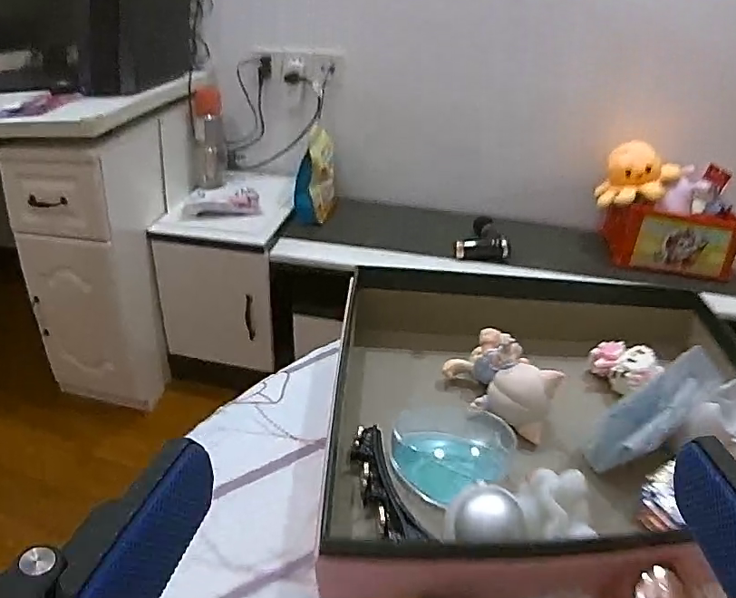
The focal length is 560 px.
Prompt: What distance separates the surface at (530, 406) from the camera?
Response: approximately 32.6 cm

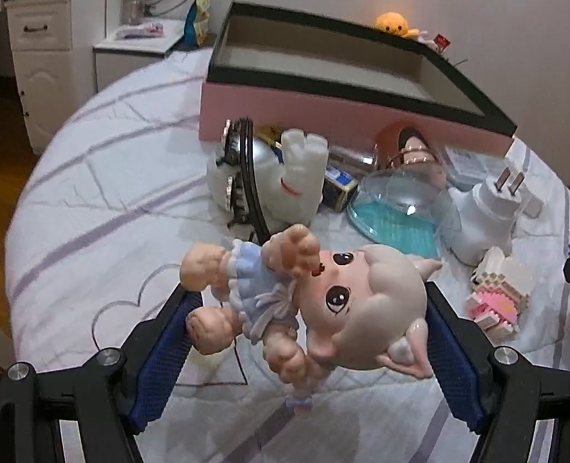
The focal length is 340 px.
Prompt: What distance separates the surface at (372, 199) from the camera?
Response: approximately 21.3 cm

